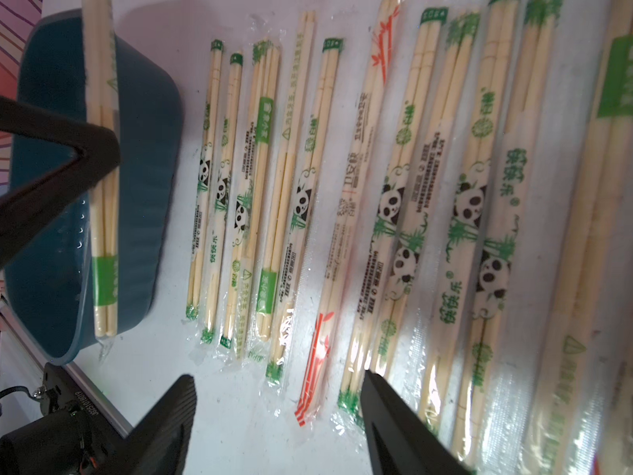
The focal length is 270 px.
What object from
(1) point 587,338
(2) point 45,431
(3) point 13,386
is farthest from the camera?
(3) point 13,386

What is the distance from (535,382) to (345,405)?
89 millimetres

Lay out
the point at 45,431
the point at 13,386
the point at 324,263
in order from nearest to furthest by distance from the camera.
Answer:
the point at 324,263
the point at 45,431
the point at 13,386

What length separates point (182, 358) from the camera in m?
0.22

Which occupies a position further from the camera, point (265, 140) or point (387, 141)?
point (265, 140)

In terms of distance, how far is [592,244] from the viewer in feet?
0.39

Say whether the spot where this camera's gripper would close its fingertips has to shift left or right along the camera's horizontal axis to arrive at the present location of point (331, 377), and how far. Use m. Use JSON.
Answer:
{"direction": "right", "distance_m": 0.019}

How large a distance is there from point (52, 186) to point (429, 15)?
19.3cm

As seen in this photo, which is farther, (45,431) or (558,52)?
(45,431)

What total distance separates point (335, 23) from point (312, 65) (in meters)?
0.02

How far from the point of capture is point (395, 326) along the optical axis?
0.481ft

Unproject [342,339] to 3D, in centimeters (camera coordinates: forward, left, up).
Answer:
(16.4, -1.4, -5.8)

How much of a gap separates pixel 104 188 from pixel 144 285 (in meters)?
0.11

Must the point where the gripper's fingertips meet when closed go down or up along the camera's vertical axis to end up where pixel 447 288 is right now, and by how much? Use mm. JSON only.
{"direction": "up", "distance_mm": 28}

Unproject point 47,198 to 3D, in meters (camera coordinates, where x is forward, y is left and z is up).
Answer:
(0.101, 0.116, 0.016)

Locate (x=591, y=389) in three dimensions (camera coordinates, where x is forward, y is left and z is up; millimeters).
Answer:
(119, -107, -56)

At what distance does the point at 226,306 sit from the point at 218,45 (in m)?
0.18

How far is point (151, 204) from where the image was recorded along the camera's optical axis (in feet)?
0.66

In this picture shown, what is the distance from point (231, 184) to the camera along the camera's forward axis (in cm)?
19.7

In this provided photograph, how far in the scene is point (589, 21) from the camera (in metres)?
0.12

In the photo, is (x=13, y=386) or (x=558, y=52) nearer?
(x=558, y=52)

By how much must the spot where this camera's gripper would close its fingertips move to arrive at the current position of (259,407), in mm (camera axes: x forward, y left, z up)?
(89, 29, -61)

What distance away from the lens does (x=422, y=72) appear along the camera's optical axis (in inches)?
5.57

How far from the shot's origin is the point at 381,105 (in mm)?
150

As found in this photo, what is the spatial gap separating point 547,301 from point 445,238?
44 millimetres

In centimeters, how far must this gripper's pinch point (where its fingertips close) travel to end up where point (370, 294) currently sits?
7.2

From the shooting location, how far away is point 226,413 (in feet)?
0.65
